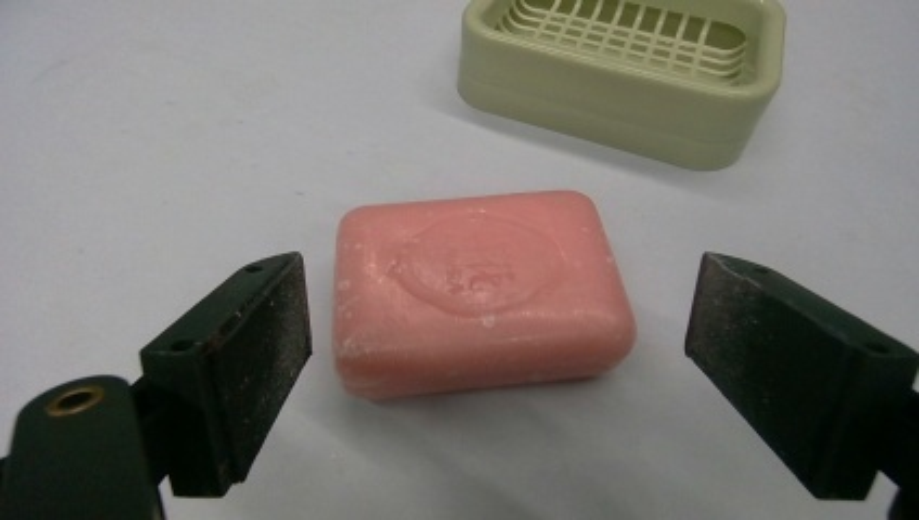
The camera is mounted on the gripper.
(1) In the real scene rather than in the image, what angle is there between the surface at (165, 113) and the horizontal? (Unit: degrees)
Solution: 0 degrees
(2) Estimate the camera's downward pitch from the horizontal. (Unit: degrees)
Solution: 55 degrees
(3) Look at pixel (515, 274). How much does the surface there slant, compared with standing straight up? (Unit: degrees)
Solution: 88 degrees
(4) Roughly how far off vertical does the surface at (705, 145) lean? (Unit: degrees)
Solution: 5 degrees
